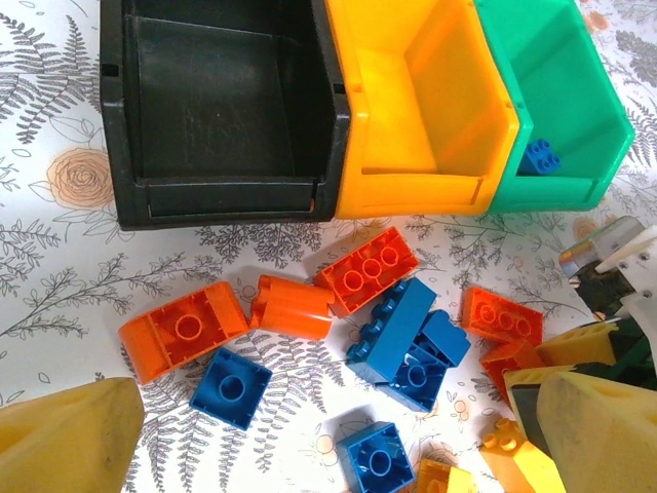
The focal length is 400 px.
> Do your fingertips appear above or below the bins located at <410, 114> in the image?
Below
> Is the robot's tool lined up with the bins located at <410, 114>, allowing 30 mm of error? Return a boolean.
False
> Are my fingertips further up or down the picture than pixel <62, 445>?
Up
